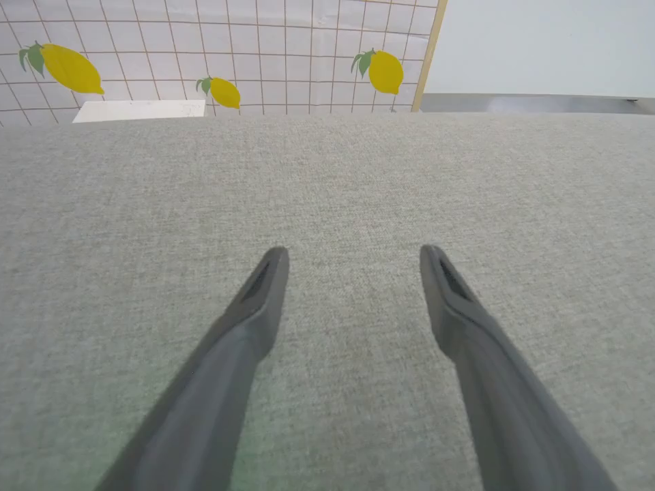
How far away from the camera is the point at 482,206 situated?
160 mm

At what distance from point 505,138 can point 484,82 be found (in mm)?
910

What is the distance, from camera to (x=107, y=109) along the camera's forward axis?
0.624 m

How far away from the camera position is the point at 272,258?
0.328 feet

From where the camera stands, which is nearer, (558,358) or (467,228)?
(558,358)

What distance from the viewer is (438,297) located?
85mm

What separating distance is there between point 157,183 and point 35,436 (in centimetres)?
10.6

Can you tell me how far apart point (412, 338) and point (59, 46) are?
75.7cm

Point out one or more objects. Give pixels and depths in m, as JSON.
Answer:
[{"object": "white tiled wall", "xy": [178, 41], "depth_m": 0.584}, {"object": "big grey cloth couch", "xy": [343, 177], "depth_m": 0.170}]

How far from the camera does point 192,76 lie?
2.075ft

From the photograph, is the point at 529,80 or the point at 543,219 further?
the point at 529,80

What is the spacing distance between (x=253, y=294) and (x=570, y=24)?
1226 millimetres

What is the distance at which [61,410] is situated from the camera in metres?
0.089

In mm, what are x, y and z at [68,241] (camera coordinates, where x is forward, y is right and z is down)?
(128, -99, -1)

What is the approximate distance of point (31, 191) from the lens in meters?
0.148

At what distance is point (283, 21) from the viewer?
1.938 feet

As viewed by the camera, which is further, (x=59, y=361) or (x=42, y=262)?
(x=42, y=262)

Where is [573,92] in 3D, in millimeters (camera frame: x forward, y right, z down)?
(1038, 825, -514)
